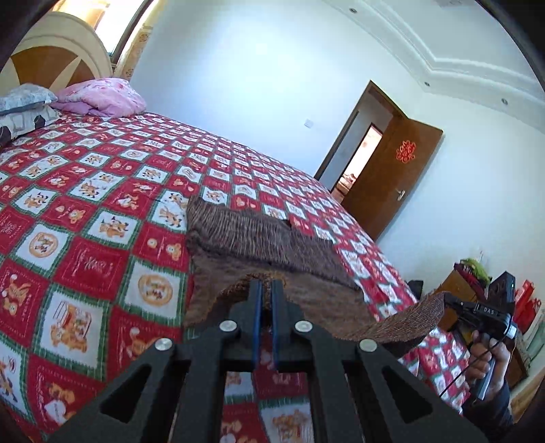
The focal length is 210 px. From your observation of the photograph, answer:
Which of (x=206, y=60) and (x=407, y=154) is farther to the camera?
(x=407, y=154)

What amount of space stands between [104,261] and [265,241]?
316 mm

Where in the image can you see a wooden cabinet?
(456, 290)

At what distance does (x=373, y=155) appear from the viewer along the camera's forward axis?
106.35 inches

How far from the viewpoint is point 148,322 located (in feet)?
0.64

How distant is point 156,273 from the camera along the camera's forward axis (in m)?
0.26

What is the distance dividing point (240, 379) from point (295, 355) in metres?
0.19

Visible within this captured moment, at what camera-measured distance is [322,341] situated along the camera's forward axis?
0.220ft

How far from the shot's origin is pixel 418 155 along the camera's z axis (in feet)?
6.39

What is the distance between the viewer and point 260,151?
227.0cm

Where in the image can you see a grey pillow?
[24,105]

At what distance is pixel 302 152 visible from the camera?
238.3cm

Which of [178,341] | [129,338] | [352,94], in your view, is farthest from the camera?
[352,94]

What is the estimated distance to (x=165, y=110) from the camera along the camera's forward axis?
174.2 centimetres

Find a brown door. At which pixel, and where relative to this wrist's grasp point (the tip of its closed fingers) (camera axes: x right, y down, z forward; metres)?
(395, 180), offset (1.655, -0.708, 2.128)

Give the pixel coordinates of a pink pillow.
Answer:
(102, 97)

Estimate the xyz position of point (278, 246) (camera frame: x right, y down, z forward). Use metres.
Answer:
(0.026, 0.030, 0.451)

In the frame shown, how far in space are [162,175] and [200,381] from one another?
550 mm

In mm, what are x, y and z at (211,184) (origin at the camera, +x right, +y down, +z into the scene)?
(-168, -147, 605)

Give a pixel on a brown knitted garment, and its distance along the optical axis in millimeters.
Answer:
(258, 238), 450 millimeters

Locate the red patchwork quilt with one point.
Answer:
(85, 204)

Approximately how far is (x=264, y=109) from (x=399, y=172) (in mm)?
1841

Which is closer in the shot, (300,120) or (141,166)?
(141,166)
